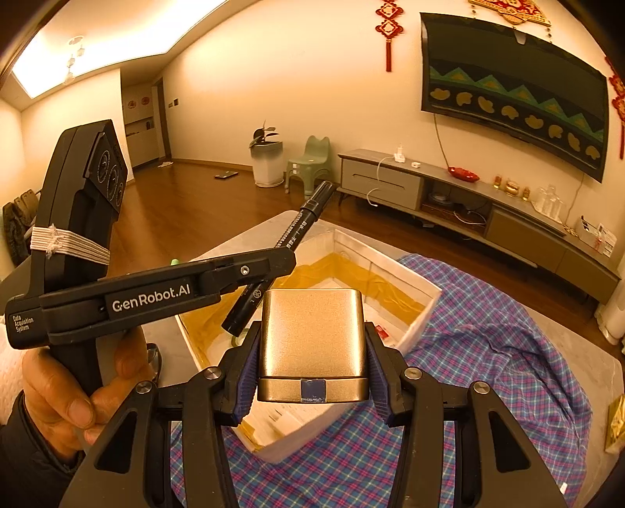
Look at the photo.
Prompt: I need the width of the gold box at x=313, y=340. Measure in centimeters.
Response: 4

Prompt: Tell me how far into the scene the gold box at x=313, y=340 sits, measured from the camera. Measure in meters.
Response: 0.10

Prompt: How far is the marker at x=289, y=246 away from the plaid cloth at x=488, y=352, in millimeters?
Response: 412

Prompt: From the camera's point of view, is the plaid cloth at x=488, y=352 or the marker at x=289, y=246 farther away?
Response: plaid cloth

